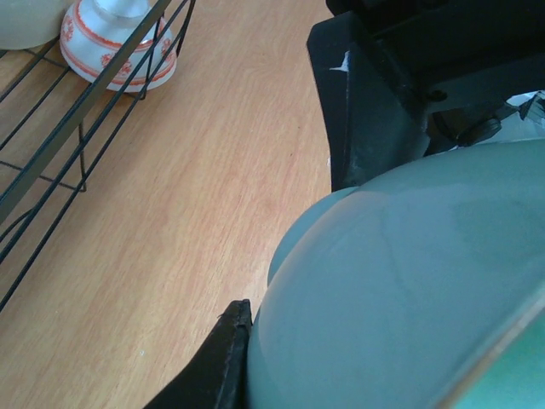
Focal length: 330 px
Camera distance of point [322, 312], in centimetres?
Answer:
About 6 cm.
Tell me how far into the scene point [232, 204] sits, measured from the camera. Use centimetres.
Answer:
About 37 cm.
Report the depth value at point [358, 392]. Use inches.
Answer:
About 2 in.
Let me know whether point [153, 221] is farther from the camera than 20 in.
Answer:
No.
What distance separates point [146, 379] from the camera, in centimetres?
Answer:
About 27 cm.
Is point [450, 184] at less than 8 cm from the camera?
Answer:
Yes.
